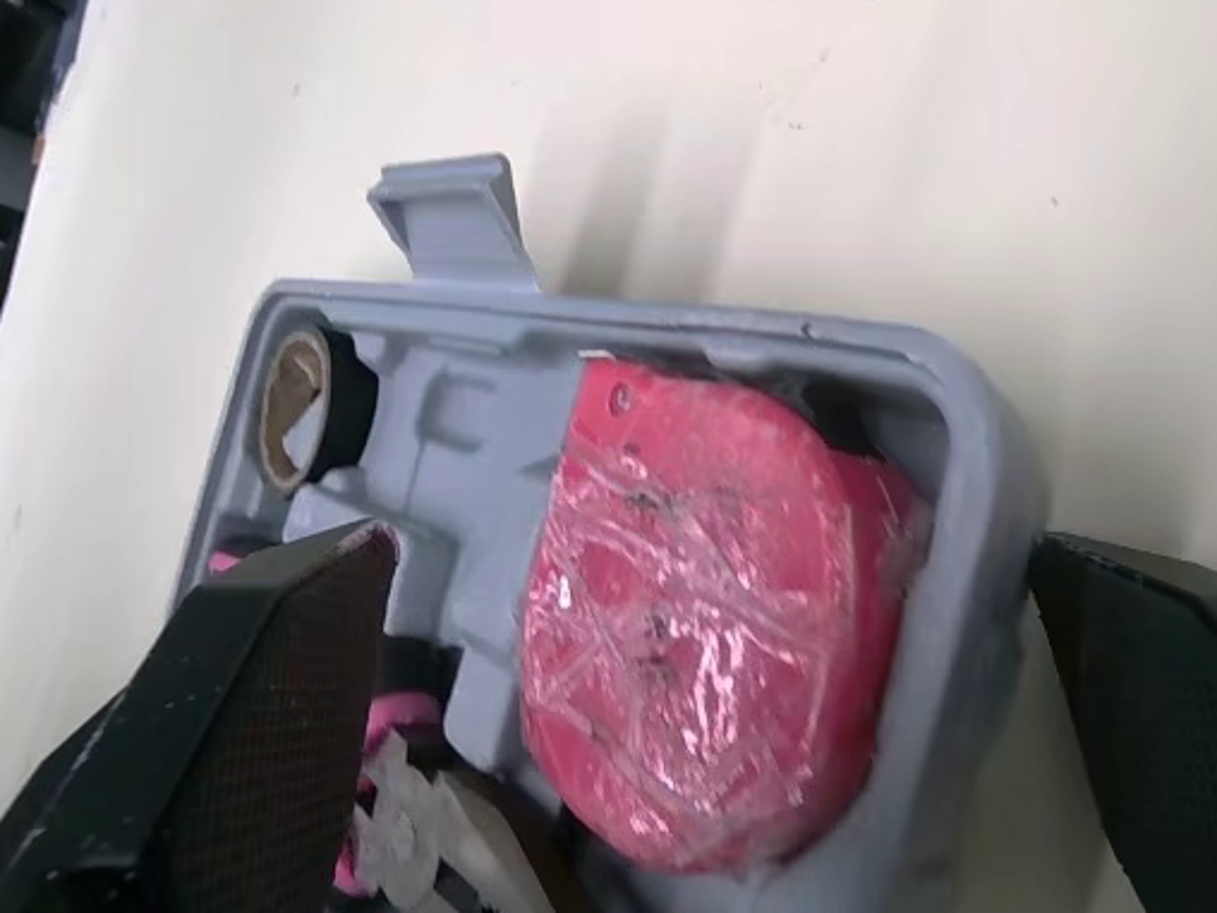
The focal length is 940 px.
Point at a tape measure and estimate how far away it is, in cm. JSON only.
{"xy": [705, 626], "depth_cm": 10.0}
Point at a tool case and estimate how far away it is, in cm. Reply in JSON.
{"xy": [969, 535], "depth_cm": 8.2}
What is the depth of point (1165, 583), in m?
0.07
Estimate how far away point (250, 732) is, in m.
0.07
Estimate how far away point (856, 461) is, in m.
0.09
